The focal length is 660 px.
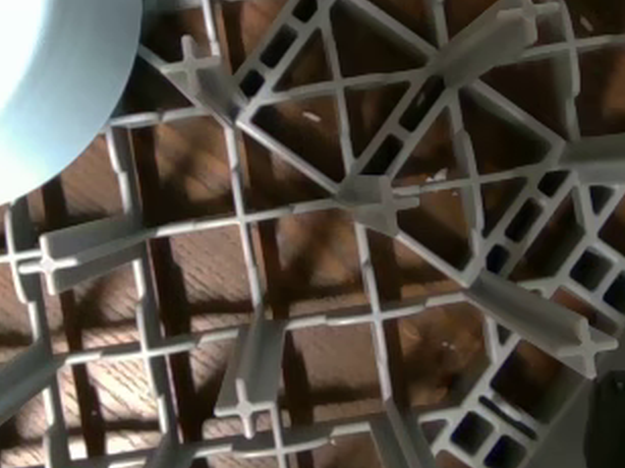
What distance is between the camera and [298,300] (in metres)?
0.236

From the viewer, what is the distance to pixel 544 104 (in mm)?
228

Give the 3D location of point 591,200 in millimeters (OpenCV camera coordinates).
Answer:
(95, -12, 231)

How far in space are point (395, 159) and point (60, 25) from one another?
0.116m

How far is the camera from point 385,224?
6.23 inches

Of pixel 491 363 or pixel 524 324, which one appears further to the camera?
pixel 491 363

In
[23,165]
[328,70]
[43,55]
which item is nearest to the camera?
[43,55]

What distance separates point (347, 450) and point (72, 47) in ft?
0.545

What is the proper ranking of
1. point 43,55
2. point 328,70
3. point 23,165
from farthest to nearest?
point 328,70, point 23,165, point 43,55

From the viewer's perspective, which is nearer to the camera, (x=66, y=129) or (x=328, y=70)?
(x=66, y=129)

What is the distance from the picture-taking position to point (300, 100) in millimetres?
222

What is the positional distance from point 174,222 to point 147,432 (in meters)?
0.079

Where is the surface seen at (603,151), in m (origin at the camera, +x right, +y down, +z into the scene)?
(0.085, -0.025, 0.197)

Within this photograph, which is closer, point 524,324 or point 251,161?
point 524,324

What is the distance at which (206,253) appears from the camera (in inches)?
9.25

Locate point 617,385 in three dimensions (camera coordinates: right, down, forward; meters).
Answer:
(0.039, 0.019, 0.089)

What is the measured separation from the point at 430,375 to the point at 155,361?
9.5 centimetres

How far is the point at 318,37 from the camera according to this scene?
21.9cm

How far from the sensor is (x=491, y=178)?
0.216 m

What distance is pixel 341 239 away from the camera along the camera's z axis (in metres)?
0.233

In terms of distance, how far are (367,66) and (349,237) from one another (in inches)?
2.34

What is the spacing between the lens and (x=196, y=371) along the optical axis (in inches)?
9.38

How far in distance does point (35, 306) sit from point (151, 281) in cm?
3.9
